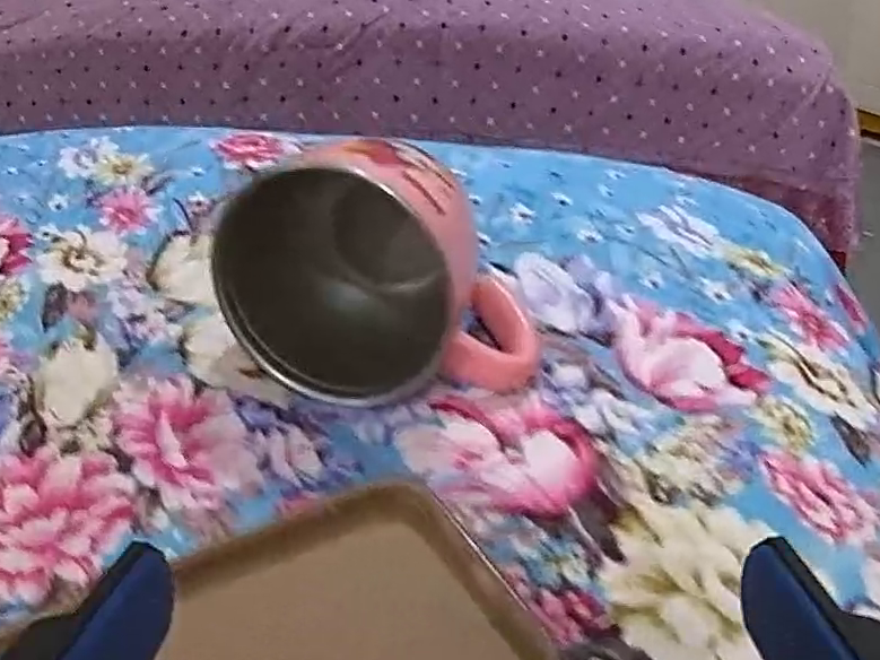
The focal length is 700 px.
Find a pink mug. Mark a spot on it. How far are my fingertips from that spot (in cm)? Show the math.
Where the fingertips would meet: at (458, 532), depth ~ 12.9 cm
Pink mug: at (347, 278), depth ~ 23.7 cm
Forward = object depth - fingertip depth = 23.7 - 12.9 = 10.8 cm
Right of the fingertips ~ -3.7 cm
Down from the fingertips ~ -5.8 cm
Total distance = sqrt(forward**2 + right**2 + down**2) = sqrt(10.8**2 + (-3.7)**2 + (-5.8)**2) = 12.8 cm
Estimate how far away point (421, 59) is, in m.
0.82
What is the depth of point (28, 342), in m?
0.23
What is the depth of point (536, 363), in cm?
22.9
